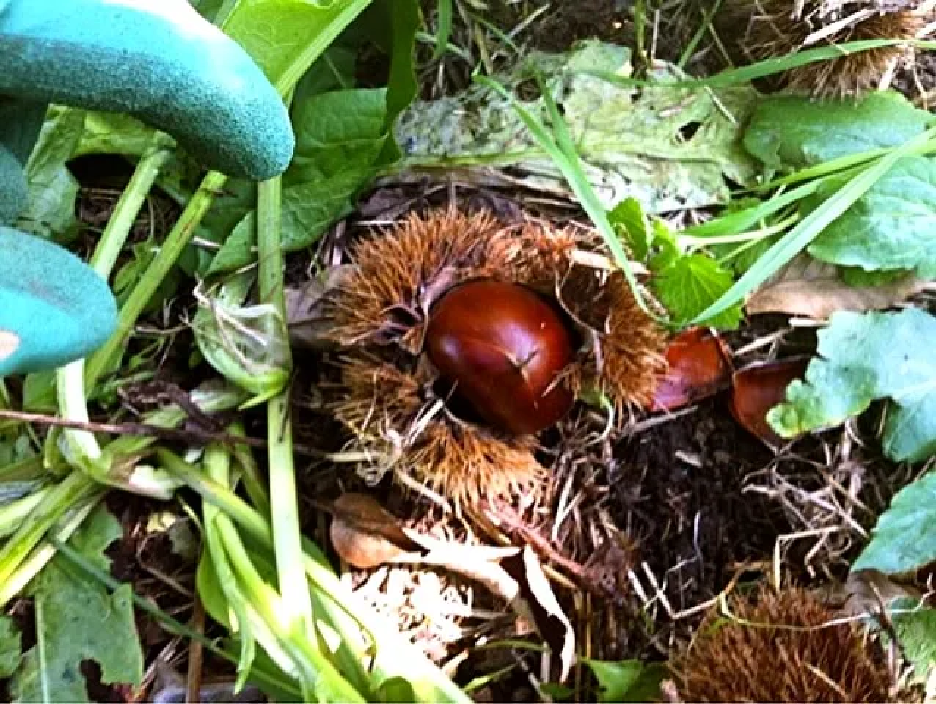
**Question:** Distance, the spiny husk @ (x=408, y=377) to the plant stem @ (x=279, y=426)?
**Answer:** 3.7 cm

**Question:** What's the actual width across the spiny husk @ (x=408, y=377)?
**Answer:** 5.7 cm

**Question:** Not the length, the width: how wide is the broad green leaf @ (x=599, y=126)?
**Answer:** 3.4 cm

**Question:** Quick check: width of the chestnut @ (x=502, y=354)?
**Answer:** 3.1 cm

